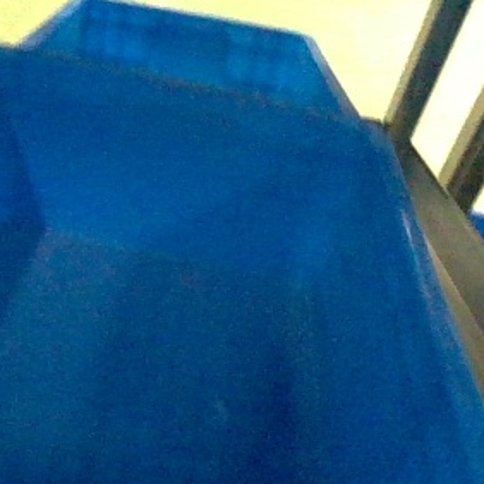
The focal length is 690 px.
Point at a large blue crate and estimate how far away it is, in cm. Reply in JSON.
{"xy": [280, 66], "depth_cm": 92.3}
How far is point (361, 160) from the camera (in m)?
0.520
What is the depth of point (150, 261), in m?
0.612
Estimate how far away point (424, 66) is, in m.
0.907
